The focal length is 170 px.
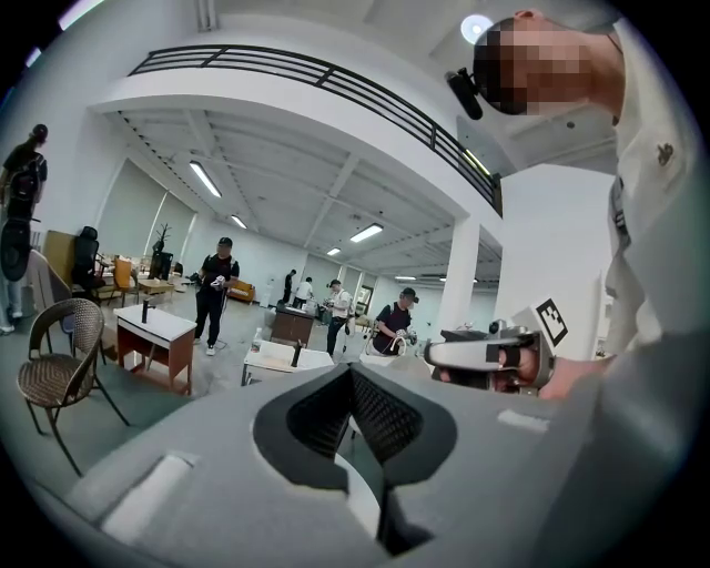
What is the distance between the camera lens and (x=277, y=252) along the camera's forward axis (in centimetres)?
511.2

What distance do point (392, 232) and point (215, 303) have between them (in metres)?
3.394

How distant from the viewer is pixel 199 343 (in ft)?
6.462

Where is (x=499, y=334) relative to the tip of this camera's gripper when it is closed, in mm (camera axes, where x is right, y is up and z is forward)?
(188, -19, 61)

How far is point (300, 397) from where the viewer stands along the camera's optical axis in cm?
6.3

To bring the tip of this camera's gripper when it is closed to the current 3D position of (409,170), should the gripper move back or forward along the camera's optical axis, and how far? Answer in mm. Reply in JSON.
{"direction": "forward", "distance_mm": 1234}

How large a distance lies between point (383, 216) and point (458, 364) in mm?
3045

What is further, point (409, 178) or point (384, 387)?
point (409, 178)

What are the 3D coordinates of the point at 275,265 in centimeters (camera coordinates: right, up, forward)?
(-238.7, 45.1, 507.0)

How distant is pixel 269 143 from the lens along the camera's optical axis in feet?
5.496

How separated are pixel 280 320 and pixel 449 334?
9.627ft

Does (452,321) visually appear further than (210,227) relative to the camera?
No

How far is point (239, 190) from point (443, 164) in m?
3.791

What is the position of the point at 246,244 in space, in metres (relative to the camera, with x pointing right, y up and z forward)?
(-3.326, 1.132, 4.821)

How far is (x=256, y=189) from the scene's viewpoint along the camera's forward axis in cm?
291.5

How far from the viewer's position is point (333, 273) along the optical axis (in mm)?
5185

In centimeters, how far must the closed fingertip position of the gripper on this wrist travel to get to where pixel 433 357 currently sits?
9.8

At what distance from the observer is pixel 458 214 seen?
169.7 cm

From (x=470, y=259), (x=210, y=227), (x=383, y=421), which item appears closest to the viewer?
(x=383, y=421)

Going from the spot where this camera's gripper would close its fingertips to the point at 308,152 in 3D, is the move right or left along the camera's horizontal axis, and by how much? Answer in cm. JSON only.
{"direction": "left", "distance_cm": 52.6}

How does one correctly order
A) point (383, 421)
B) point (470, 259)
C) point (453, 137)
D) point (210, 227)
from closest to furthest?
point (383, 421), point (470, 259), point (453, 137), point (210, 227)

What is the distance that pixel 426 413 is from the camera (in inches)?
1.98

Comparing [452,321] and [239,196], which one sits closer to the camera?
[452,321]

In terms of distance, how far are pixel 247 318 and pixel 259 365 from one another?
3.572 metres

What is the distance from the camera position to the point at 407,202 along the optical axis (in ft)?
7.456

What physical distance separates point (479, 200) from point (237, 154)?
137.55 inches

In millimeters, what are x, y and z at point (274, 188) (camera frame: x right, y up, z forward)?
(-1430, 1734, 2769)
